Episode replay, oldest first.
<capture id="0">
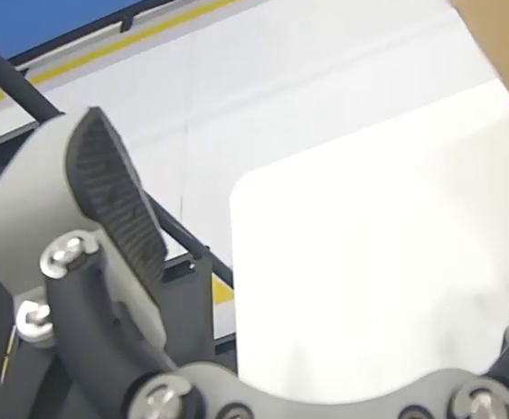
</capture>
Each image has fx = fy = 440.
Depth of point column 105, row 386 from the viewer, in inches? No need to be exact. About 3in.
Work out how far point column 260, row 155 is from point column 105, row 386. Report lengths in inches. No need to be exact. About 55in.
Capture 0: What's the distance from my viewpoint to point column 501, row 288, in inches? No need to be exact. About 13in.
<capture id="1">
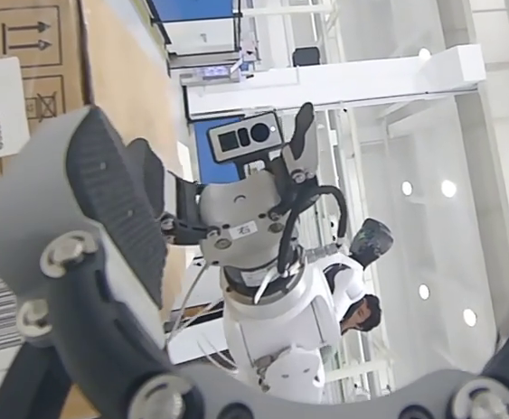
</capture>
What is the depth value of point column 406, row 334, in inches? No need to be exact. About 289in.
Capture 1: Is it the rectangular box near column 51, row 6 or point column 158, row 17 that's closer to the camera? The rectangular box near column 51, row 6.
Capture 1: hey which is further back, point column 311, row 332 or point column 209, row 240 Point column 311, row 332.
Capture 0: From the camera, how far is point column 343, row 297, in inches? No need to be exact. About 15in.
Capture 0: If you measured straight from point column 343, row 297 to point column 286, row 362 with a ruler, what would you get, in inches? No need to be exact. About 3in.
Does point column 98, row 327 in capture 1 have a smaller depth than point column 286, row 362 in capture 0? Yes.
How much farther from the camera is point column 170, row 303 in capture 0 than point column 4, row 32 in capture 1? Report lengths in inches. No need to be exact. 22in.
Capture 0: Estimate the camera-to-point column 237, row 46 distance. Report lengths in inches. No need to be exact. About 74in.
